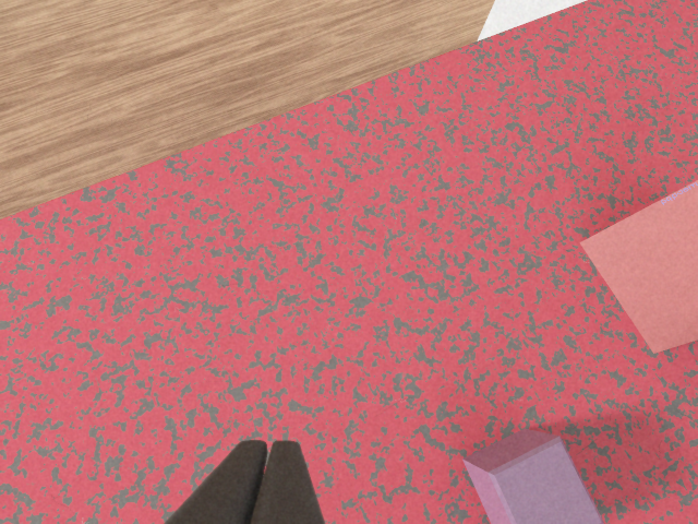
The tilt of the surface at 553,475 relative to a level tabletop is 0°.
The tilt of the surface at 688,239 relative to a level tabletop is 52°.
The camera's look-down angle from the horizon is 73°.
